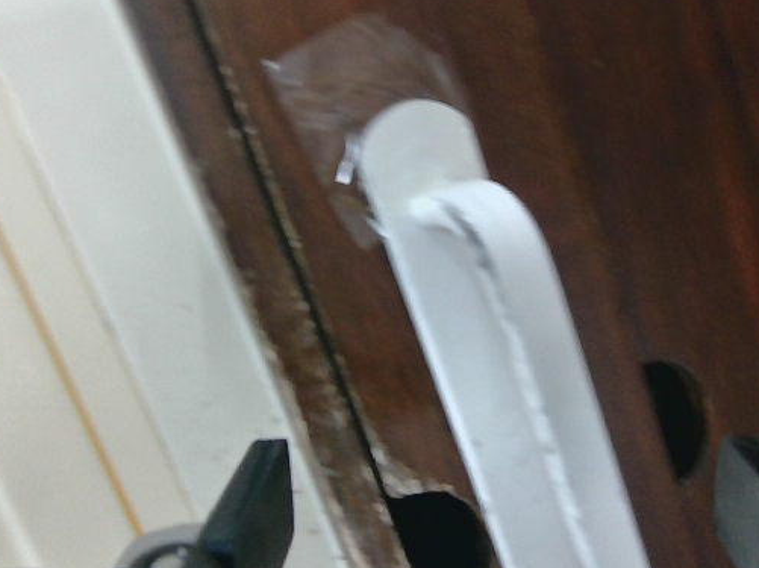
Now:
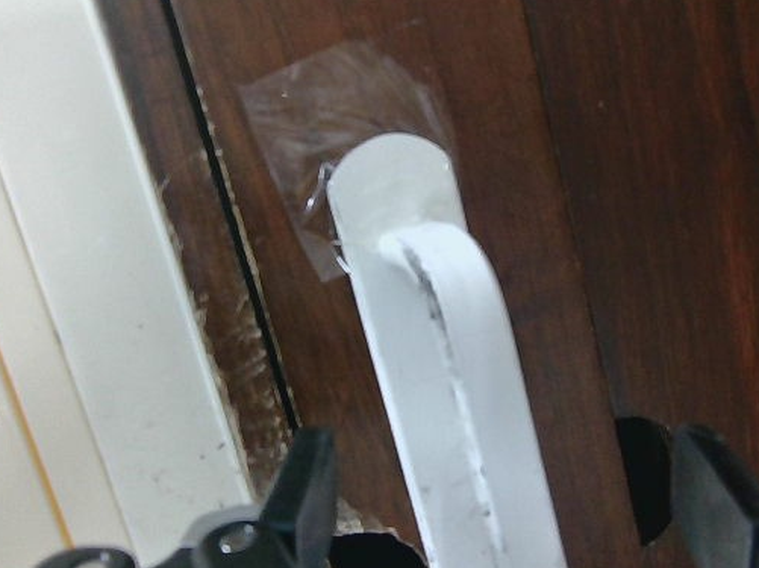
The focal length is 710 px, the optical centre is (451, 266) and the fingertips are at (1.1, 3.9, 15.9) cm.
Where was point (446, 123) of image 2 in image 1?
[460, 87]
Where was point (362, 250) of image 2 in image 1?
[396, 214]
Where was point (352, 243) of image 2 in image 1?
[386, 207]
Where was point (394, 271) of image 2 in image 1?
[431, 231]
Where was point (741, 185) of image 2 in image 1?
[732, 132]
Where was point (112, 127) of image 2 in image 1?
[140, 110]
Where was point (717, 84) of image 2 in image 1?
[699, 36]
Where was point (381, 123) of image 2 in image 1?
[400, 91]
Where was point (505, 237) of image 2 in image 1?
[524, 194]
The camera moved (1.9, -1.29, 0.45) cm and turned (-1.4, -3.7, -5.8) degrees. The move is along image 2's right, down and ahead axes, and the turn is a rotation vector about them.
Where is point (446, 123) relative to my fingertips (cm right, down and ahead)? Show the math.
In image 1: (460, 87)
Lens distortion: small
Without the rotation = (460, 87) rotated by (1.4, 3.7, 5.8) degrees = (525, 72)
Disparity in x = 525 − 446 = 79 px
Pixels from centre = 525 − 451 = 74 px
Depth = (focal length × move right − pixels from centre × move ahead) ÷ disparity = (710 × 1.9 − 74 × 0.45) ÷ 79 = (1349 − 33.3) ÷ 79 = 1315.7 ÷ 79 = 16.7 cm
Right of the camera = (x − centre x) × depth ÷ focal length = (446 − 451) × 16.7 ÷ 710 = -0.1 cm
Down from the camera = (y − centre y) × depth ÷ focal length = (123 − 266) × 16.7 ÷ 710 = -3.4 cm
From the fingertips = (right, down, depth) − fingertips = (-0.1, -3.4, 16.7) − (1.1, 3.9, 15.9) = (-1.2, -7.3, 0.8) cm
Between the fingers? no
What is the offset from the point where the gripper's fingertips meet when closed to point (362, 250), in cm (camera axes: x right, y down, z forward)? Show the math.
In image 1: (396, 214)
Lens distortion: small
Without the rotation = (396, 214) rotated by (1.4, 3.7, 5.8) degrees = (448, 194)
Disparity in x = 448 − 362 = 86 px
Pixels from centre = 448 − 451 = -3 px
Depth = (focal length × move right − pixels from centre × move ahead) ÷ disparity = (710 × 1.9 − (-3) × 0.45) ÷ 86 = (1349 − (-1.35)) ÷ 86 = 1350.35 ÷ 86 = 15.7 cm
Right of the camera = (x − centre x) × depth ÷ focal length = (362 − 451) × 15.7 ÷ 710 = -2.0 cm
Down from the camera = (y − centre y) × depth ÷ focal length = (250 − 266) × 15.7 ÷ 710 = -0.4 cm
From the fingertips = (right, down, depth) − fingertips = (-2.0, -0.4, 15.7) − (1.1, 3.9, 15.9) = (-3.1, -4.3, -0.2) cm
Between the fingers? no
